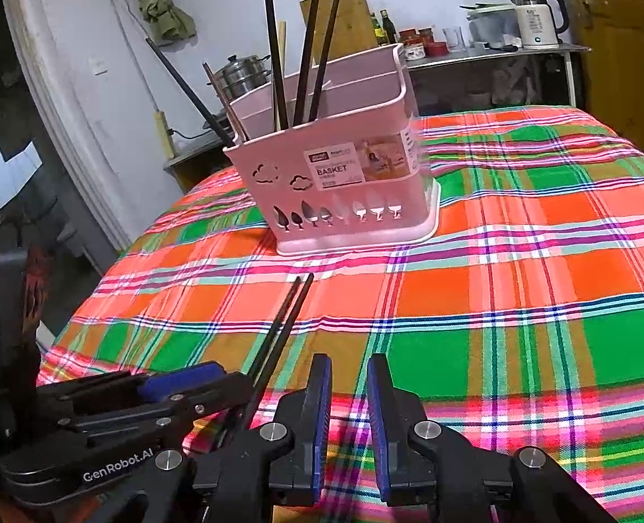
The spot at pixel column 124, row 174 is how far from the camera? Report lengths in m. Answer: 1.238 meters
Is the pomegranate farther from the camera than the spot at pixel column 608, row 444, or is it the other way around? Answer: I can't spot any pomegranate.
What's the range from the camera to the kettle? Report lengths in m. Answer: 0.784 meters
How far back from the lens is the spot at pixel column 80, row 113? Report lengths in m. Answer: 1.018 meters
